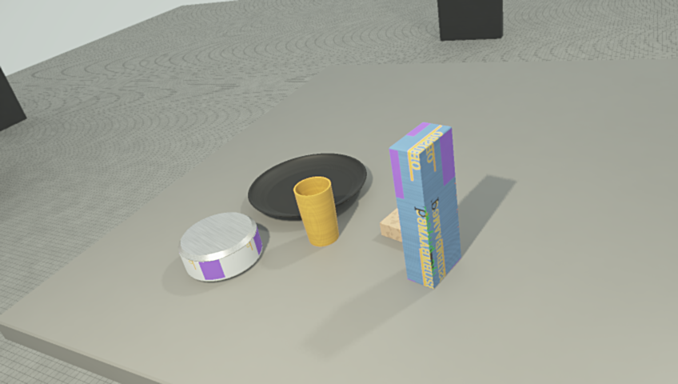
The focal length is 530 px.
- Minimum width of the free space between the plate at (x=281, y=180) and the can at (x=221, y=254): 2.6 cm
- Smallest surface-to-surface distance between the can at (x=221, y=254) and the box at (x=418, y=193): 16.4 cm
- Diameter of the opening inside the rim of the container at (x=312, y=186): 3.6 cm
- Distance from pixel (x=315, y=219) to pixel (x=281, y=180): 17.1 cm
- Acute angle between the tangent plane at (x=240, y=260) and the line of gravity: 0 deg
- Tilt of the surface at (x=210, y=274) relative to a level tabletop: 90 deg
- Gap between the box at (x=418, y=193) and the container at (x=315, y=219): 10.1 cm
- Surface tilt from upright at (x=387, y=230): 1 deg
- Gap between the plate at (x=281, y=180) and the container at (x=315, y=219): 1.0 cm
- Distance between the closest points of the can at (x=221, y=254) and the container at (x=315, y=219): 4.9 cm
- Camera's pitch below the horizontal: 30 deg
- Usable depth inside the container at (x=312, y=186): 6.3 cm
